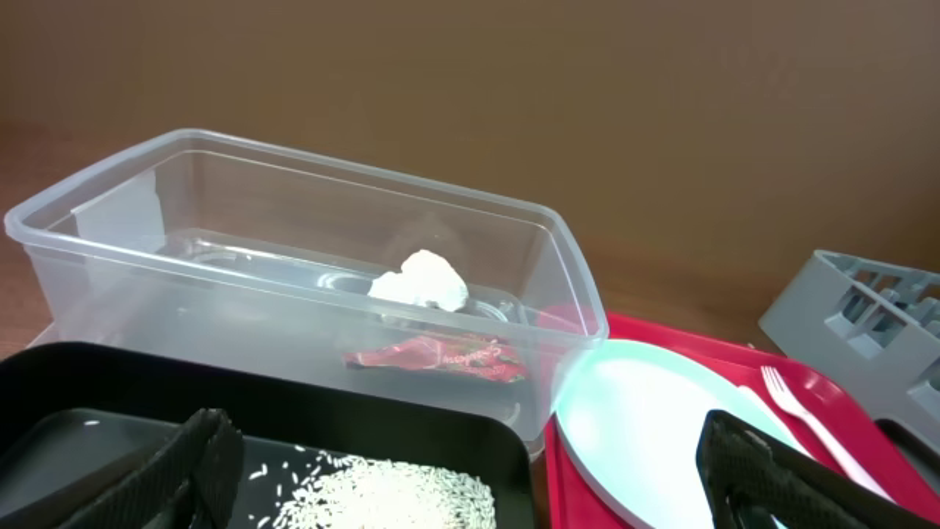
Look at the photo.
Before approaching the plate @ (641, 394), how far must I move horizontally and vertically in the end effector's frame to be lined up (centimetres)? right: 13.7 centimetres, down: 19.0 centimetres
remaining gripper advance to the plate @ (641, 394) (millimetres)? 229 millimetres
